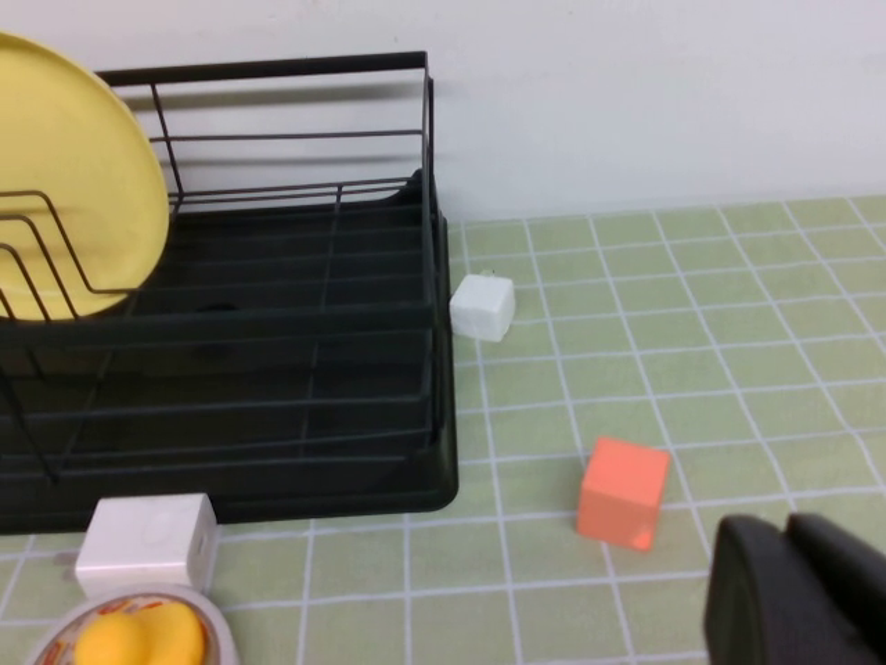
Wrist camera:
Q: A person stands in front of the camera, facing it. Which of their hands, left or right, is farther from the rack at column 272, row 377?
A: left
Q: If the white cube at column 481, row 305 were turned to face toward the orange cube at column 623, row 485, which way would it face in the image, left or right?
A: right
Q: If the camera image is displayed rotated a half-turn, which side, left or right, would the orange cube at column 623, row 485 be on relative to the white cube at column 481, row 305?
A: left
